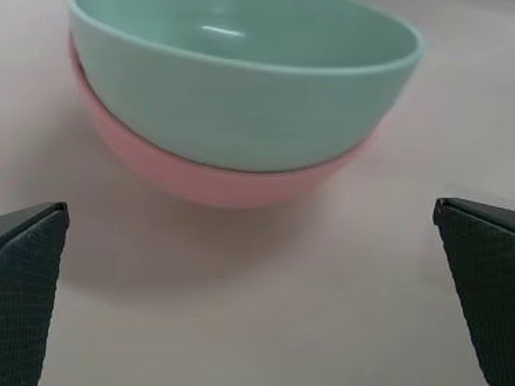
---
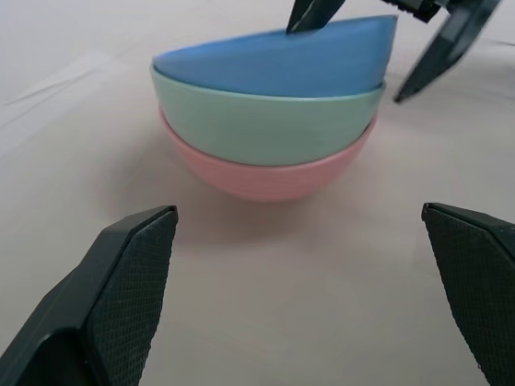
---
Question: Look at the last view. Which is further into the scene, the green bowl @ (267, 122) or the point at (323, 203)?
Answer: the point at (323, 203)

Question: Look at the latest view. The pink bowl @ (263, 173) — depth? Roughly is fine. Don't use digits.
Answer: eighteen centimetres

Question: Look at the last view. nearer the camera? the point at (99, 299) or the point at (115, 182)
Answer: the point at (99, 299)

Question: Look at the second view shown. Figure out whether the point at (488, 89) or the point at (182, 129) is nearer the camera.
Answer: the point at (182, 129)

